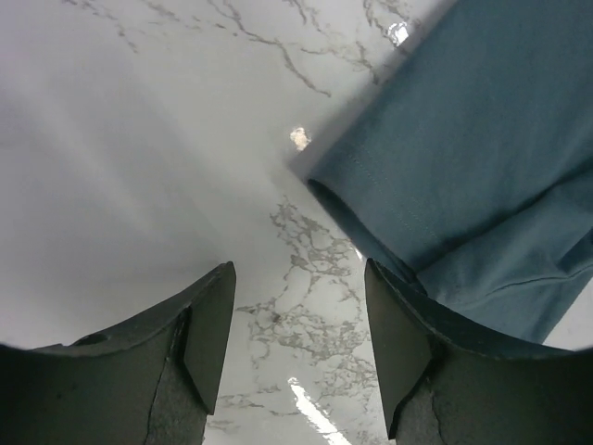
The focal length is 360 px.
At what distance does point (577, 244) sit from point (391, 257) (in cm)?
11.6

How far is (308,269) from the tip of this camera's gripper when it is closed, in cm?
2.0

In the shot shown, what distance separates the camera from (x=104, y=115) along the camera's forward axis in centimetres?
12.3

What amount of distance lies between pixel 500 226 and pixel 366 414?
13.1 centimetres

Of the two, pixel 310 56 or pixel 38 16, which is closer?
pixel 38 16

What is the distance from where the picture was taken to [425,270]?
177mm

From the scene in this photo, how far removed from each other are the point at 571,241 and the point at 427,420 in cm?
18.1

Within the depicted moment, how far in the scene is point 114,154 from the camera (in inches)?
5.01

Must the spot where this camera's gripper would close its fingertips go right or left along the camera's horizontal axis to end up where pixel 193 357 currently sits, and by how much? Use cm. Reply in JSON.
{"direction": "left", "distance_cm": 2.6}

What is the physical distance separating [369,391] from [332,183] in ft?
0.424

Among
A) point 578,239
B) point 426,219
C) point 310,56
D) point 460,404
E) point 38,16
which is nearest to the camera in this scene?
point 460,404

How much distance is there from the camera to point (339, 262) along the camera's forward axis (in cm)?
17.4

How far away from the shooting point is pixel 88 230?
13.1 cm

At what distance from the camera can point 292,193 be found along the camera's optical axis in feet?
0.509

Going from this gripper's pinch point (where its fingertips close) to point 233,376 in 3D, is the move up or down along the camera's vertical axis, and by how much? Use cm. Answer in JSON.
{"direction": "down", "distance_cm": 5.4}

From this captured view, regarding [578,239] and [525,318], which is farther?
[525,318]

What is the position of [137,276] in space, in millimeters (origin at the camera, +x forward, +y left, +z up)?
(142, 65, -21)

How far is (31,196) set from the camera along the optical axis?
122 mm

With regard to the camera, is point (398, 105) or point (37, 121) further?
point (398, 105)

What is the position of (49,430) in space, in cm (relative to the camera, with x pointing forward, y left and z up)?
(4.7, 3.3, -2.7)

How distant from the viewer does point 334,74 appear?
5.76 inches

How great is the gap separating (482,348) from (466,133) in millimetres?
142

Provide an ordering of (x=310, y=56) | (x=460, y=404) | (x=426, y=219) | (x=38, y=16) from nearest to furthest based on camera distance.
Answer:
(x=460, y=404) < (x=38, y=16) < (x=310, y=56) < (x=426, y=219)

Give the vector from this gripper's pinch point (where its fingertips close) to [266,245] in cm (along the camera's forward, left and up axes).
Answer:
(0.9, 1.4, 0.9)

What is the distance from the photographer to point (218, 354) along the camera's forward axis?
0.119 m

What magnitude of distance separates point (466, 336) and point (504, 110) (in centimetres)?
15.0

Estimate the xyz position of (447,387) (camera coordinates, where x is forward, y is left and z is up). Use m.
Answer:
(0.063, -0.026, -0.029)
